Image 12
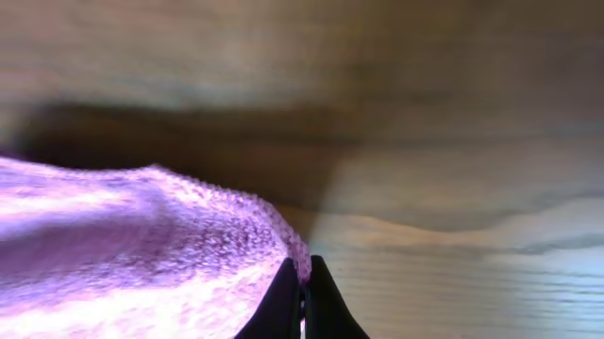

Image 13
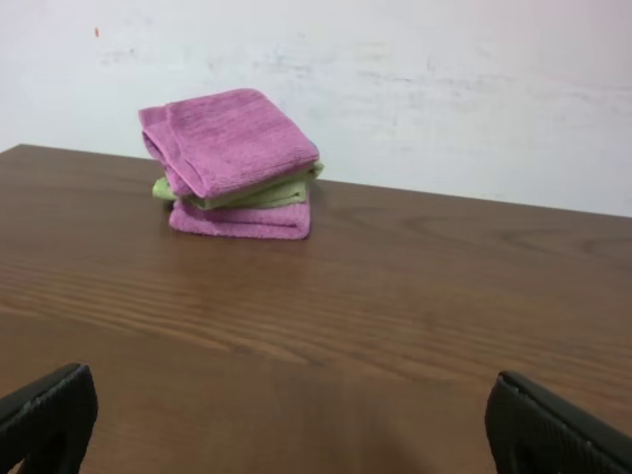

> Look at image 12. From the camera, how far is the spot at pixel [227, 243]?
112 mm
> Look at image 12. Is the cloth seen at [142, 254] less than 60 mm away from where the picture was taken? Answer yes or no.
No
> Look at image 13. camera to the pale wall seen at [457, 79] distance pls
584 mm
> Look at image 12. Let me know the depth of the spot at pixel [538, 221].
126 mm
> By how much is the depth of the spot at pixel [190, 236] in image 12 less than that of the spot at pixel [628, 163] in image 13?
487 mm
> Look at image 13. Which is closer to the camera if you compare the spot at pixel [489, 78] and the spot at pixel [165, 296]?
The spot at pixel [165, 296]
